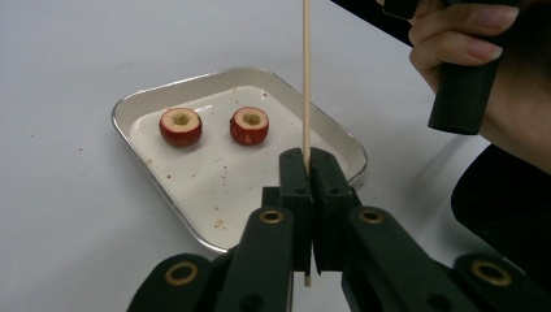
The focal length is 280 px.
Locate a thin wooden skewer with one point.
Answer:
(307,78)

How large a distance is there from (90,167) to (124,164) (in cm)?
1.9

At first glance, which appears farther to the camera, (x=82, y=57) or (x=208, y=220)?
(x=82, y=57)

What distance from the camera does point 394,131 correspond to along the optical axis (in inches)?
11.36

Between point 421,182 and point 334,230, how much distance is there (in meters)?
0.20

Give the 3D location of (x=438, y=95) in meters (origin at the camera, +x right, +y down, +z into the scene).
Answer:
(0.085, -0.032, 0.147)

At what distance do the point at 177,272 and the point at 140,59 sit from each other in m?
0.27

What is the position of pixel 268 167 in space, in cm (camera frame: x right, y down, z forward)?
(-0.6, 0.8, 21.2)

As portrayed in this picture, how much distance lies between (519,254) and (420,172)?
97 mm

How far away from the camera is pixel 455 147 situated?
0.963 feet

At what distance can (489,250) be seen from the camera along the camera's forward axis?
0.21m

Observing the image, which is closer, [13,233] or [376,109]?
[13,233]

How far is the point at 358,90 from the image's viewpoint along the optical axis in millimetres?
331

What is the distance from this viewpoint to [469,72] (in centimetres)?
13.5

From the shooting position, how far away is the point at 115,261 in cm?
14.6

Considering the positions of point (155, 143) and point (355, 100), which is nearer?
point (155, 143)

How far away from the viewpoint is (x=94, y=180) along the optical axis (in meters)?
0.17

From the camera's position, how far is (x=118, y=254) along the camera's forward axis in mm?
149
